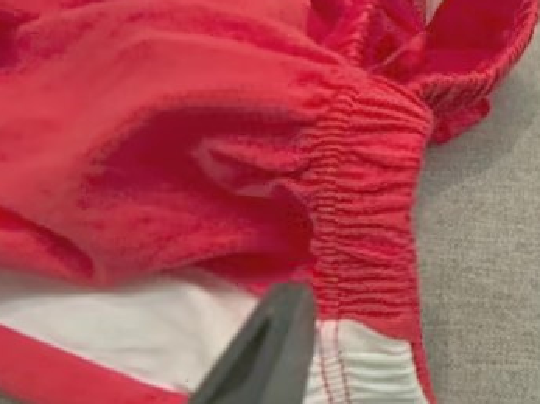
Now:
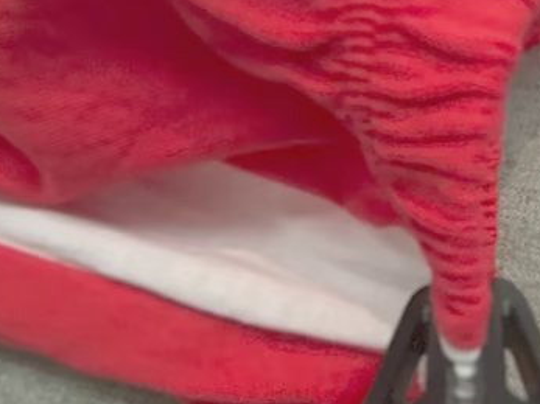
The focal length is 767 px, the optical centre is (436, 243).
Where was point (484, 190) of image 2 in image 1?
[410, 216]
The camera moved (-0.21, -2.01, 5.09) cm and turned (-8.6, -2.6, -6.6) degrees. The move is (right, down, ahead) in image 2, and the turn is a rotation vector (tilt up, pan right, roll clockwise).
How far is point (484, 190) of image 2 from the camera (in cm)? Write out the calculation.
In image 1: (410, 216)
Lens distortion: small
Without the rotation = (410, 216) rotated by (8.6, 2.6, 6.6) degrees = (455, 99)
Parallax in y = 99 - 190 = -91 px
Pixels from centre = 99 - 243 = -144 px
Depth = (focal length × move down - pixels from centre × move ahead) / parallax = (767 × (-2.01) - (-144) × 5.09) / (-91) = (-1541.67 - (-732.96)) / (-91) = -808.71 / (-91) = 8.9 cm
